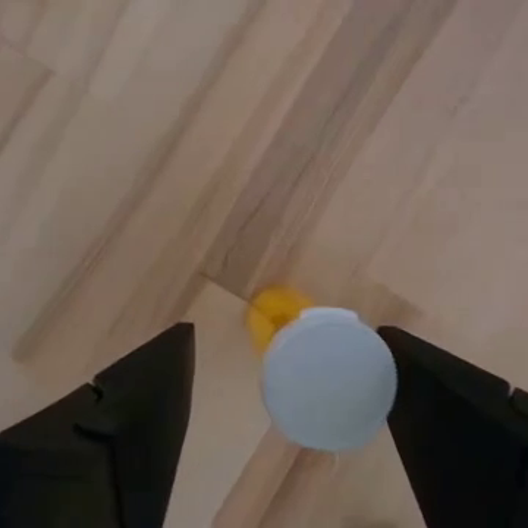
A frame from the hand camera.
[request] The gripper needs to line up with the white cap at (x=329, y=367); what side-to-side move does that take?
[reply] right by 0.2 inches
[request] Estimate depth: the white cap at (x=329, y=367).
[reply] 3.5 inches
